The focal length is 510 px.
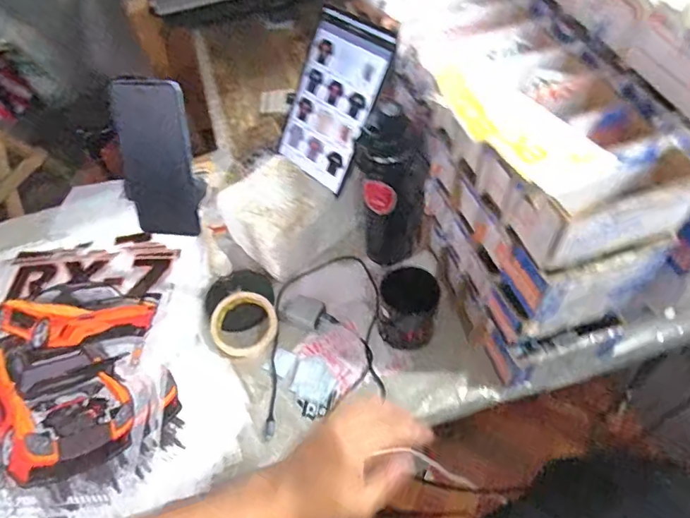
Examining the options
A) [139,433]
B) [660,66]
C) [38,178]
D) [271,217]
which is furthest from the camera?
[38,178]

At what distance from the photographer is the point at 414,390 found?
72.5 cm

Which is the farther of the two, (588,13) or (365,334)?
(365,334)

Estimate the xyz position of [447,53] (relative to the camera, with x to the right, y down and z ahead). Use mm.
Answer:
(129, -258, 645)

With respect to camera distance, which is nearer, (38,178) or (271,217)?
(271,217)

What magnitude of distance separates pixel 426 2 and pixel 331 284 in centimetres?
44.3

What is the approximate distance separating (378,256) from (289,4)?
0.963 meters

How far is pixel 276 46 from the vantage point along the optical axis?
1471 millimetres

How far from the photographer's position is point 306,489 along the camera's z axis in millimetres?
427

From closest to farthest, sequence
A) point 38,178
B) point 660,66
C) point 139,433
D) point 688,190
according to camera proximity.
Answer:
point 688,190 → point 660,66 → point 139,433 → point 38,178

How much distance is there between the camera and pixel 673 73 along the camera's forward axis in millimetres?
524

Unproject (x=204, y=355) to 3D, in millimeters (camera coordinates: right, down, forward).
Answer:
(-212, 146, 776)

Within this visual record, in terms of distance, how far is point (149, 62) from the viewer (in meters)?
1.871

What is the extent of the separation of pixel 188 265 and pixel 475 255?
49.3 centimetres

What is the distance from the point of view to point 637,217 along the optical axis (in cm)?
48.4

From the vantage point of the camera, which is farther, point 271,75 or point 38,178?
point 38,178

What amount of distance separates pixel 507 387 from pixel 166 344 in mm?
506

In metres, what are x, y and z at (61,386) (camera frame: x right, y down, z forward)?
(-0.418, 0.187, 0.753)

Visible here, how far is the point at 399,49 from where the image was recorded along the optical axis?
709 mm

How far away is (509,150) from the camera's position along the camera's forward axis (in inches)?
19.95

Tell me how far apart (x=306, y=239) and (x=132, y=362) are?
0.326 meters

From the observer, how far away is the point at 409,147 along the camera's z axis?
685mm

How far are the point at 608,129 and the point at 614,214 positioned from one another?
0.138 meters
